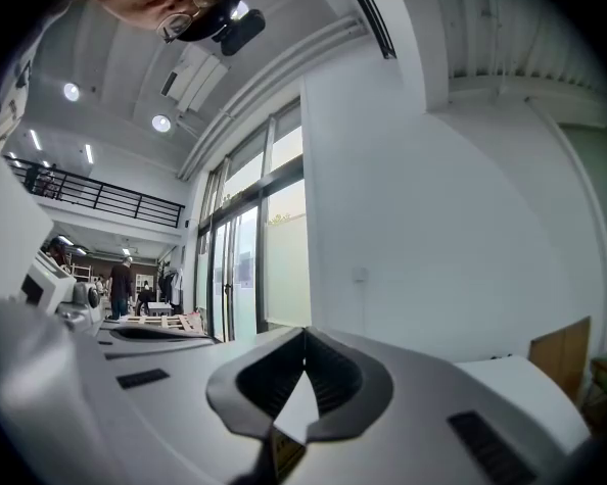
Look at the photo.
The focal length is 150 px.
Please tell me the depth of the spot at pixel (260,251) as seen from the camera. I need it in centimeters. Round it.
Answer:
Approximately 194 cm.
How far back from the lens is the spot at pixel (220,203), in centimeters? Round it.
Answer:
Estimated at 313 cm.
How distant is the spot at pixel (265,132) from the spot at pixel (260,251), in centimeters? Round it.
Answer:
Best guess: 259 cm.
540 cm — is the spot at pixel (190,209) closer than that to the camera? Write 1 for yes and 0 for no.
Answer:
1
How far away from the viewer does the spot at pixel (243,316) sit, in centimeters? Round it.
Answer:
I'd estimate 199 cm.
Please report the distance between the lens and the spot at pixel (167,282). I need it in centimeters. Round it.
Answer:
Approximately 275 cm.
